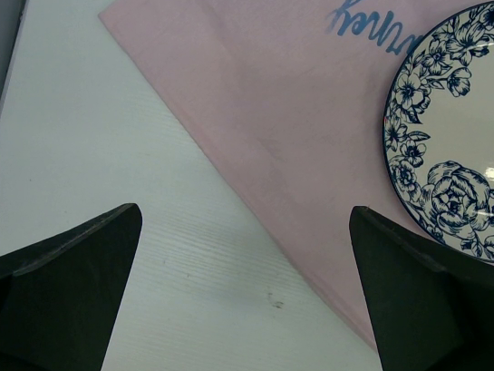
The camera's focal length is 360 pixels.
**Is the gripper horizontally offset to the right of the plate located at (468, 120)?**
no

**relative to the plate located at (468, 120), is the cloth located at (247, 38) left or right in the picture?**
left

**The direction from the cloth located at (247, 38) to the plate located at (468, 120) in the image: down or up?**
down

